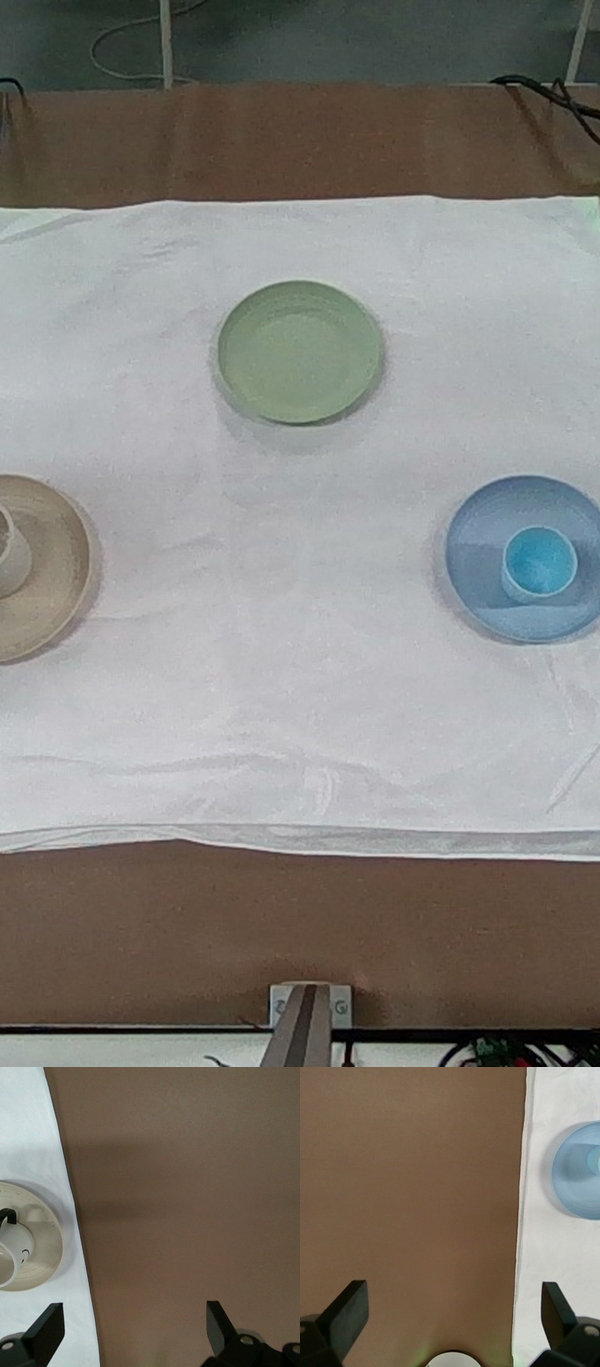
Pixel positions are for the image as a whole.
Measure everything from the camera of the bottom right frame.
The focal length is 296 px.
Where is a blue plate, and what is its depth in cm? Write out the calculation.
Position in the image: (577, 1193)
Endpoints: (596, 1121), (596, 1219)
Apparent span = 1219 − 1121 = 98 px
Real span ≈ 19.5 cm
Depth = focal length × real span / apparent span = 296 × 19.5 / 98 = 58.9 cm
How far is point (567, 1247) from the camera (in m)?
0.626
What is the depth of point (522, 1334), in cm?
66.3
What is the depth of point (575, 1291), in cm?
64.5
